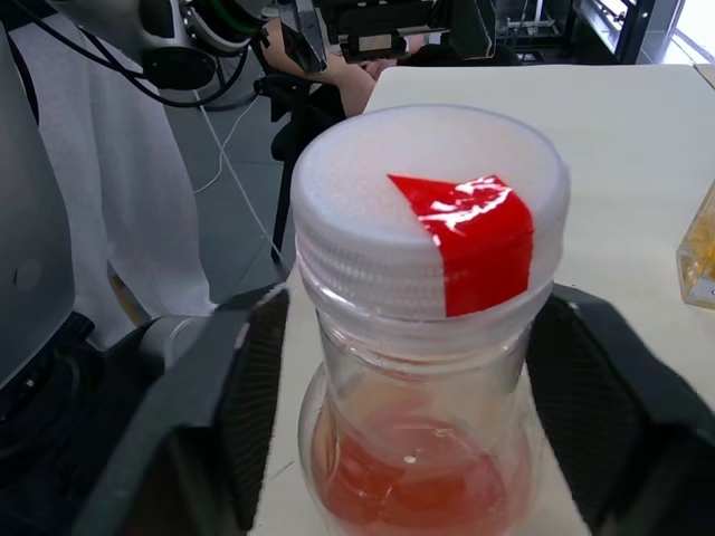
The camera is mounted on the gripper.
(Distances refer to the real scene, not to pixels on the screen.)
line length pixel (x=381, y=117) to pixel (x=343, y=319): 4.0 cm
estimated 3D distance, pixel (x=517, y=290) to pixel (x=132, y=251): 107.1 cm
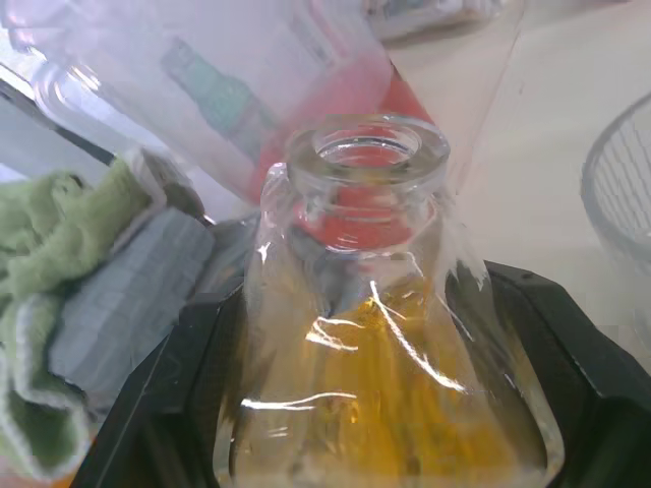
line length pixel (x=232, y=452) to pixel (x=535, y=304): 5.8 cm
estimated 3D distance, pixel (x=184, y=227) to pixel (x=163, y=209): 1.7 cm
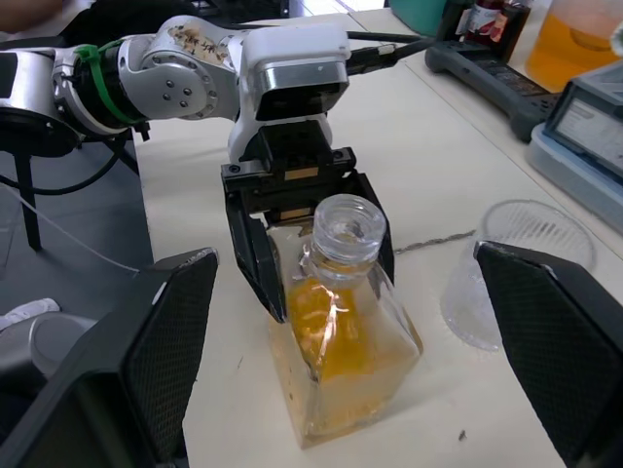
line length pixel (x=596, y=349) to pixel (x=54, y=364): 45.9 cm
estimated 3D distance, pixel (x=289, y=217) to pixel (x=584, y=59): 48.8 cm
